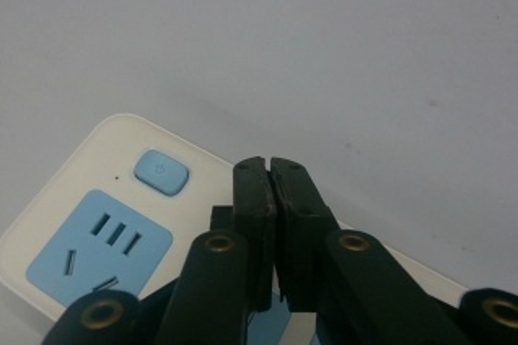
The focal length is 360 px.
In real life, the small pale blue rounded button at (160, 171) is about 1.9 cm long.
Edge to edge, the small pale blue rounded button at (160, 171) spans 1.2 cm.
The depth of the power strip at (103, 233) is 11.2 cm.
